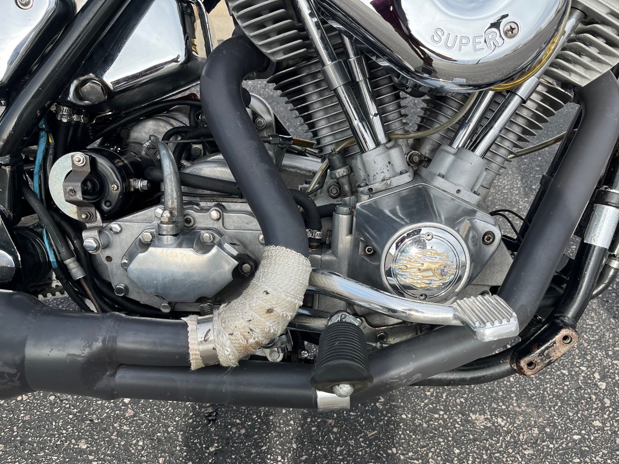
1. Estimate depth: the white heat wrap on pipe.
Around 19.9 in.
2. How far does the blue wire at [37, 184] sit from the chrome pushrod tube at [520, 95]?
About 20.7 in.
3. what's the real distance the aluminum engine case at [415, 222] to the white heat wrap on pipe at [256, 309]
Roughly 7.0 in in a straight line.
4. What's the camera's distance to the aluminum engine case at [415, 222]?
Roughly 22.2 in.
